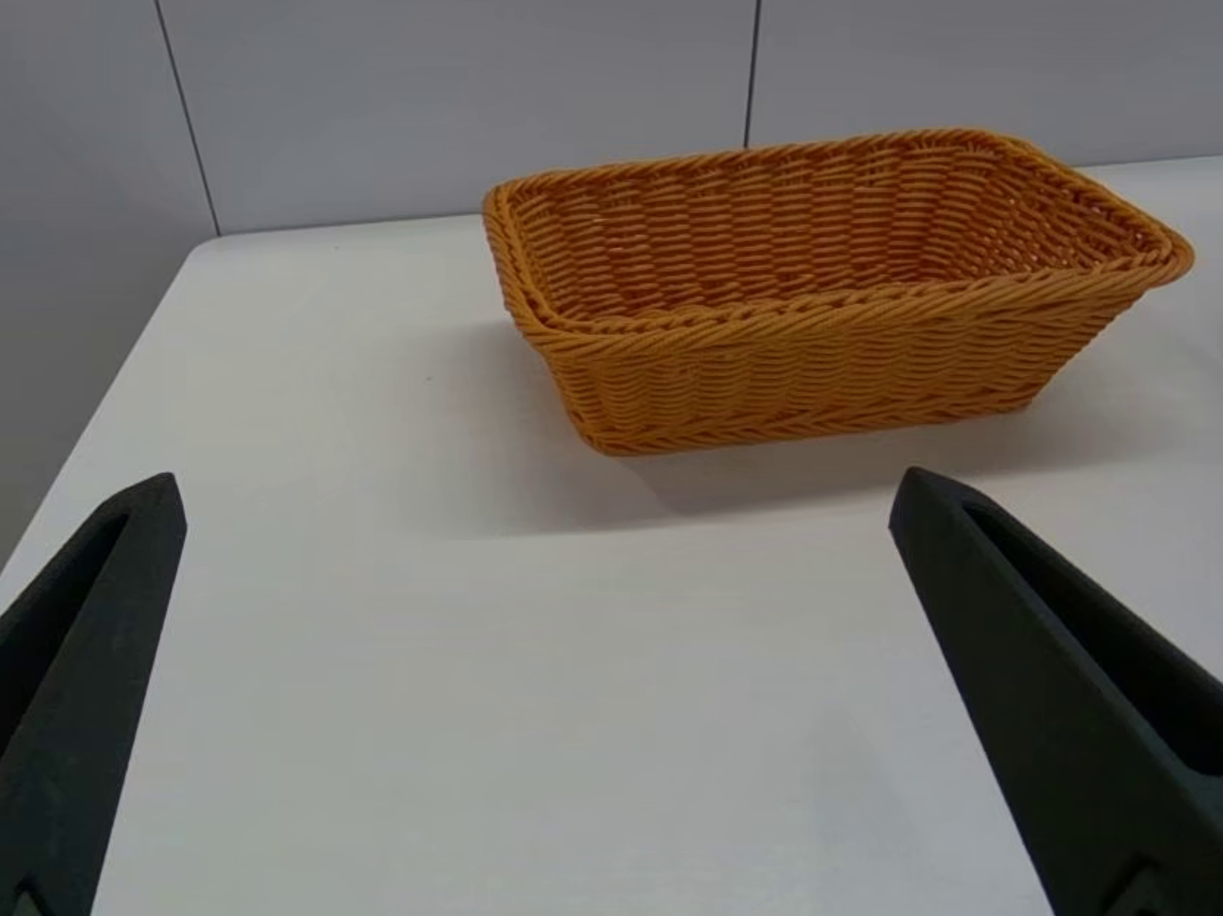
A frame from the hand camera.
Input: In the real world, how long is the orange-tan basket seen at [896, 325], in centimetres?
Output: 28.9
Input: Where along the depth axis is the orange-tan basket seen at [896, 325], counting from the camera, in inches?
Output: 15.4
